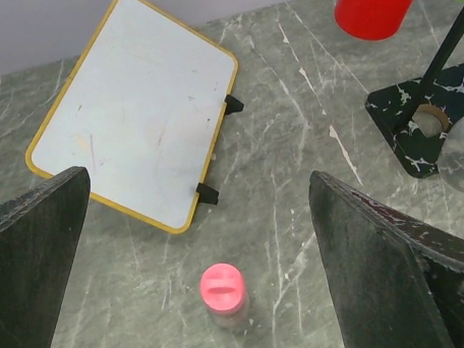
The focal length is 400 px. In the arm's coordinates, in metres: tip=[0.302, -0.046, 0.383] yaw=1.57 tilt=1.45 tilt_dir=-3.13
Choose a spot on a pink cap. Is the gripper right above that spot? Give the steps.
Pink cap: at (221, 282)
Going straight down, the gripper lands at: (232, 301)
Offset right in the image ≈ -0.010 m
Offset up in the image ≈ 0.015 m
Image right, in the arm's axes = (cos(yaw), sin(yaw)) = (cos(1.57), sin(1.57)) = (0.001, 1.000)
Image up, in the arm's axes = (-sin(yaw), cos(yaw)) = (-1.000, 0.001)
Move = offset right × image right + offset up × image up = -0.010 × (0.001, 1.000) + 0.015 × (-1.000, 0.001) = (-0.015, -0.010) m
Target = tip + move = (0.302, -0.046) + (-0.015, -0.010) = (0.287, -0.056) m
Distance to move = √((-0.015)² + (-0.010)²) = 0.018 m
Lined up (within 0.02 m)? 0.018 < 0.02, so yes
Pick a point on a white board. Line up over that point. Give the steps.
White board: at (135, 115)
Going straight down, the gripper lands at: (232, 301)
Offset right in the image ≈ -0.120 m
Offset up in the image ≈ 0.231 m
Image right, in the arm's axes = (cos(yaw), sin(yaw)) = (cos(1.57), sin(1.57)) = (0.001, 1.000)
Image up, in the arm's axes = (-sin(yaw), cos(yaw)) = (-1.000, 0.001)
Move = offset right × image right + offset up × image up = -0.120 × (0.001, 1.000) + 0.231 × (-1.000, 0.001) = (-0.231, -0.120) m
Target = tip + move = (0.302, -0.046) + (-0.231, -0.120) = (0.071, -0.166) m
Distance to move = √((-0.231)² + (-0.120)²) = 0.260 m
Lined up already (within 0.02 m)? 0.260 ≥ 0.02, so no
